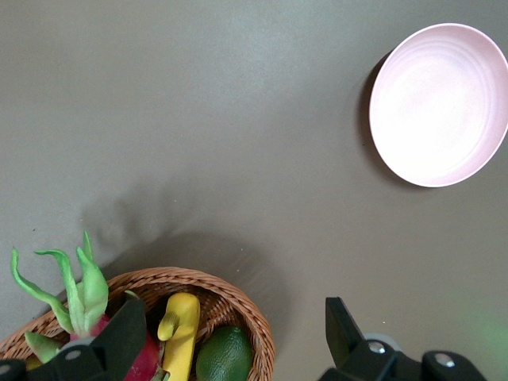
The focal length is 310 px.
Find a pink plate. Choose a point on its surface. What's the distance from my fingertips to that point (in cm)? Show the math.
Where the fingertips would meet: pixel (235, 303), depth ≈ 16.4 cm
Pink plate: pixel (441, 103), depth ≈ 39.9 cm
Ahead = object depth - fingertip depth = 39.9 - 16.4 = 23.5 cm
Right of the fingertips ≈ 25.5 cm
Down from the fingertips ≈ -17.6 cm
Distance = √(ahead² + right² + down²) = √(23.5² + 25.5² + (-17.6)²) = 38.9 cm
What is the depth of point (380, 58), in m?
0.380
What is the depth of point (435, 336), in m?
0.472
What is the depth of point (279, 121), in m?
0.376
